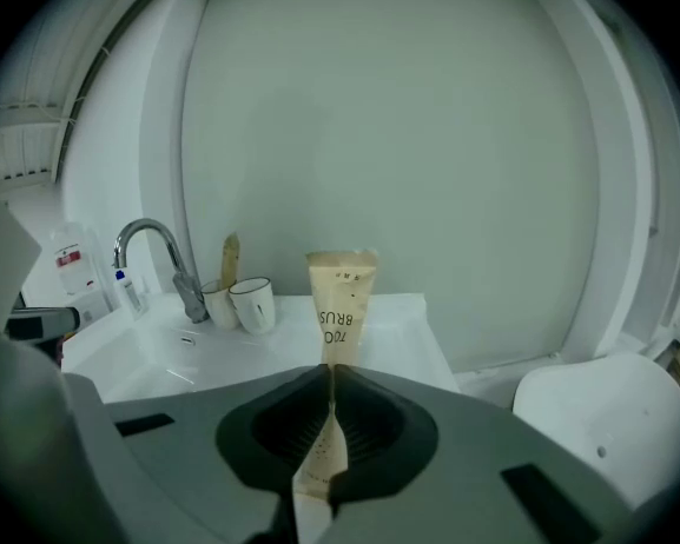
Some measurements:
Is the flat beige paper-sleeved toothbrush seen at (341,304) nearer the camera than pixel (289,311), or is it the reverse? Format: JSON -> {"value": "flat beige paper-sleeved toothbrush seen at (341,304)"}
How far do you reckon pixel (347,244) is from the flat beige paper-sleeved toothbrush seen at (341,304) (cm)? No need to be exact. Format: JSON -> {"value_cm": 36}
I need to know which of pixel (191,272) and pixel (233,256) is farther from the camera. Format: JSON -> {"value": "pixel (191,272)"}
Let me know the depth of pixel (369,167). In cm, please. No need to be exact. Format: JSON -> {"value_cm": 39}
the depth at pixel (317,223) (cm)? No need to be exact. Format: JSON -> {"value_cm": 45}
